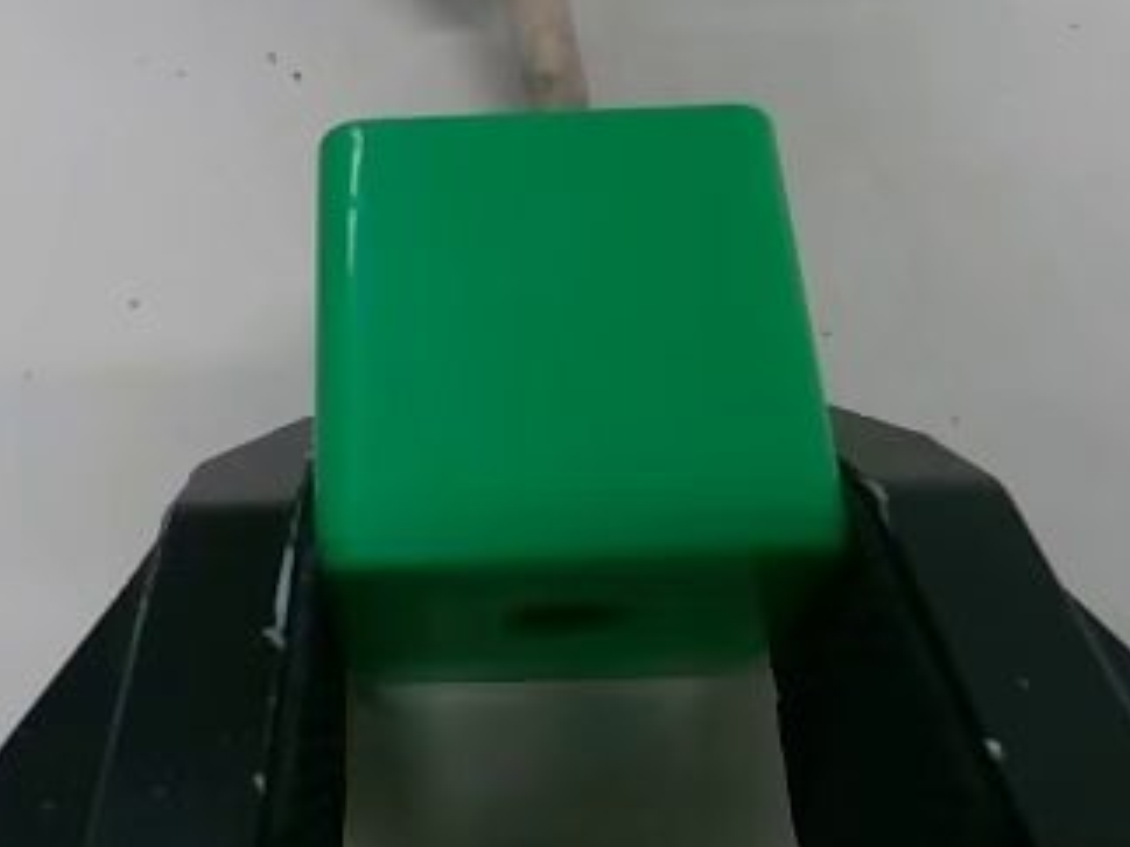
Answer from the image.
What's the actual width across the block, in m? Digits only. 0.027
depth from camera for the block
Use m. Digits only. 0.071
